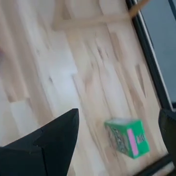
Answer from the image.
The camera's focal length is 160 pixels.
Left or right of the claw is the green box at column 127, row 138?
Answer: right
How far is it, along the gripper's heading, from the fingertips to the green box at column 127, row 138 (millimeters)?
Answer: 173
